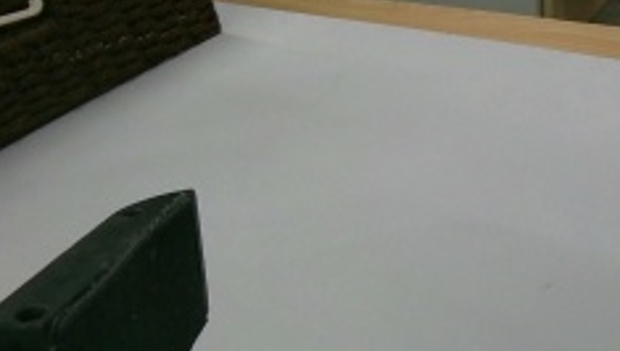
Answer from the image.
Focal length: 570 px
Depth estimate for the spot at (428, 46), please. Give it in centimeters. 47 cm
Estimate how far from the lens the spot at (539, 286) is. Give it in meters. 0.25 m
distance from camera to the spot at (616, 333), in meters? 0.22 m
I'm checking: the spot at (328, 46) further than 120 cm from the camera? no
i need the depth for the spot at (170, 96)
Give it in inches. 20 in
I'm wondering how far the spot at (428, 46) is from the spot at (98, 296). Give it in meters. 0.43 m
